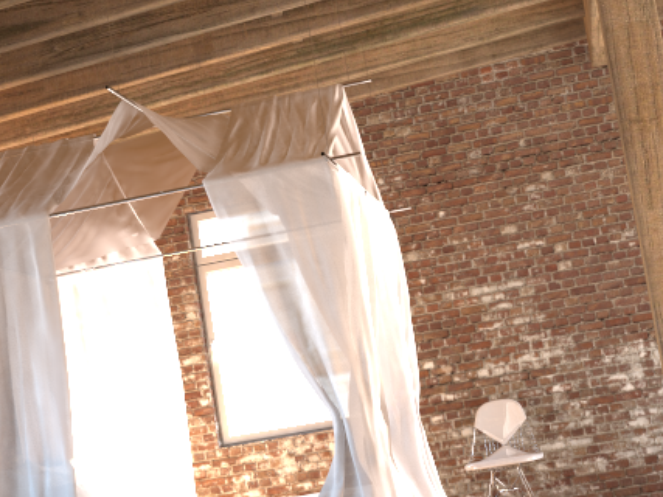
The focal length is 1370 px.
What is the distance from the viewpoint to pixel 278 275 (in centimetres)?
668

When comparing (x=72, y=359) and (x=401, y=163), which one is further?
(x=401, y=163)

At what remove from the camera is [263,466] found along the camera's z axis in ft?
33.1

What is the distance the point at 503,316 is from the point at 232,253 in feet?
6.95

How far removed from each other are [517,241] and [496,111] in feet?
3.19

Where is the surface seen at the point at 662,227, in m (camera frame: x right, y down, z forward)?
(1.73, -0.11, 7.16)

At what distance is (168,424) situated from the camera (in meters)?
8.51

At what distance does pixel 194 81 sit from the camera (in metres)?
9.25

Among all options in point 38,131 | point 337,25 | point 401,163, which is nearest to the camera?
point 337,25

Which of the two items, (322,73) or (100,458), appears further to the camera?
(322,73)

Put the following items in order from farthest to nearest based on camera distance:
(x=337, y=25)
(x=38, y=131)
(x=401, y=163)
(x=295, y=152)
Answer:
(x=401, y=163) → (x=38, y=131) → (x=337, y=25) → (x=295, y=152)

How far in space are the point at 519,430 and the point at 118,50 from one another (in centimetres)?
395

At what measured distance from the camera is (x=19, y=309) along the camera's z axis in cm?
683

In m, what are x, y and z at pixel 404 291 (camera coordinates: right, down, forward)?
(0.44, 0.26, 8.20)

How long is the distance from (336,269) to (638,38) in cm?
213

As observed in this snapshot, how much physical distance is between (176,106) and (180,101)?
0.16ft

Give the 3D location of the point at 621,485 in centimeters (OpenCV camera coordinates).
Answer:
(206, 168, 958)

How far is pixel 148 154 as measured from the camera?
26.3 feet

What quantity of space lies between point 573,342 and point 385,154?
77.1 inches

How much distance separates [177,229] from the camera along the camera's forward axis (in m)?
10.4

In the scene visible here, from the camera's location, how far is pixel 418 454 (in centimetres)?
786

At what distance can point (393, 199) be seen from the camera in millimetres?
10147

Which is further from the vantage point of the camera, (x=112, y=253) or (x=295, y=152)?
(x=112, y=253)
